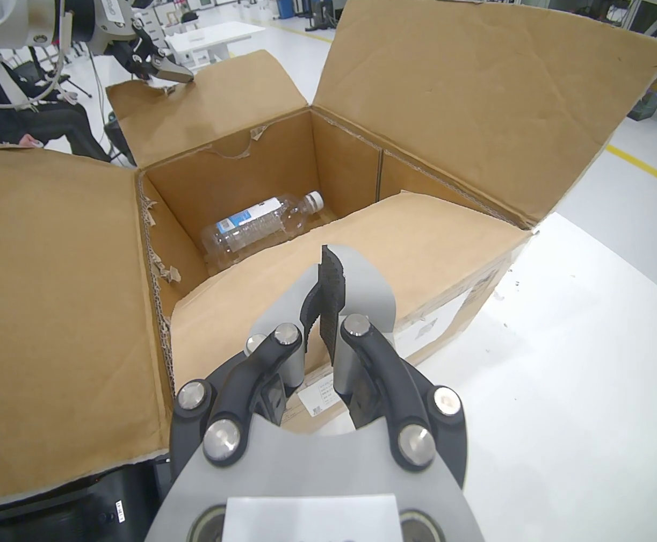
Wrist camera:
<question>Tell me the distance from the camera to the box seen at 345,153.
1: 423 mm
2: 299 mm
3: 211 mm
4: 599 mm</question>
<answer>2: 299 mm</answer>
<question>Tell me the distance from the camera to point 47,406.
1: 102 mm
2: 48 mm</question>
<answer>1: 102 mm</answer>
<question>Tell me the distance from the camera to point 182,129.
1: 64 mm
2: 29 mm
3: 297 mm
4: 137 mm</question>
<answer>3: 297 mm</answer>
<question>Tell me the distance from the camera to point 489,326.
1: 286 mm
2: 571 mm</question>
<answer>1: 286 mm</answer>
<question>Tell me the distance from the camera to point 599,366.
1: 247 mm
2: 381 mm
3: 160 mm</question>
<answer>1: 247 mm</answer>
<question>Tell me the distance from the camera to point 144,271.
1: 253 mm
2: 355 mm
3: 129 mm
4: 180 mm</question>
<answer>4: 180 mm</answer>
